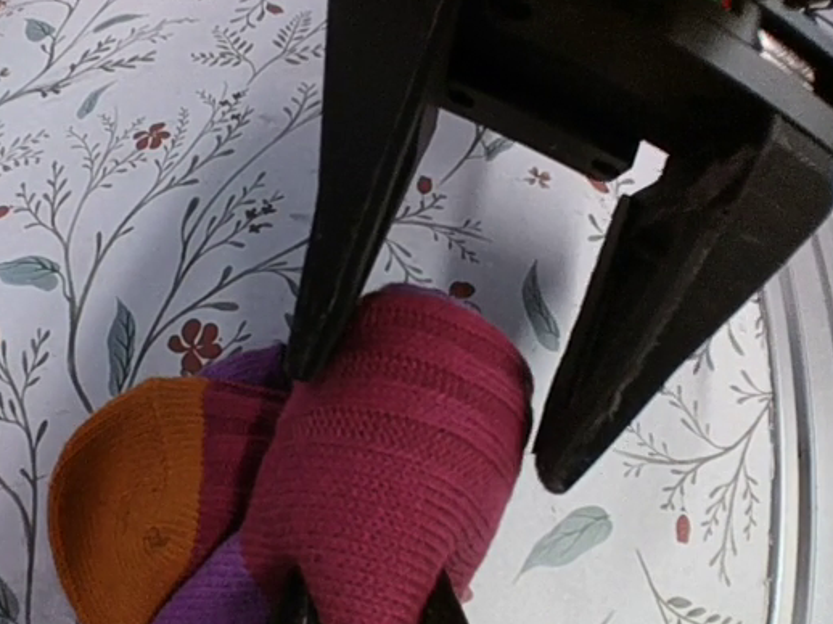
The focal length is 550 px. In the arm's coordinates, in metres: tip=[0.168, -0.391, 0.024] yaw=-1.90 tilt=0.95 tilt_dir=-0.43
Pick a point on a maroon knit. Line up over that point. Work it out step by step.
Maroon knit: pixel (388, 452)
Where the gripper would land: (353, 591)
Offset right in the picture ≈ 0.000 m
Offset up in the picture ≈ 0.022 m
Picture right, in the arm's axes = (cos(yaw), sin(yaw)) = (cos(-1.90), sin(-1.90)) = (-0.323, -0.946)
Picture up, in the arm's axes = (-sin(yaw), cos(yaw)) = (0.946, -0.323)
Move = offset right · picture right + offset up · picture up = 0.000 · (-0.323, -0.946) + 0.022 · (0.946, -0.323) = (0.021, -0.007) m
Goal = tip + move = (0.168, -0.391) + (0.021, -0.007) = (0.189, -0.398) m
Length of the move = √(0.021² + (-0.007)²) = 0.022 m
Lined up before the move (within 0.02 m)? 0.022 ≥ 0.02, so no
